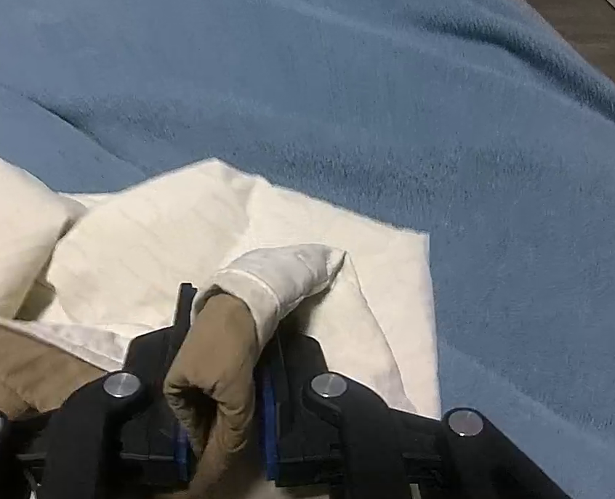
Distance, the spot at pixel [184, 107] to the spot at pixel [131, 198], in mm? About 83mm, straight-line.
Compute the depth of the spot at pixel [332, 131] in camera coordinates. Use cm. It's roughly 23.4cm from the lens.
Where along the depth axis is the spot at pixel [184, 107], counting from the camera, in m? That's 0.253m.
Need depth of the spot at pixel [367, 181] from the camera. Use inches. The spot at pixel [367, 181] sits about 8.6in away.
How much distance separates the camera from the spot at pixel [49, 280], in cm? Estimated at 17.7cm.
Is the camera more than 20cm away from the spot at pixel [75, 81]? yes
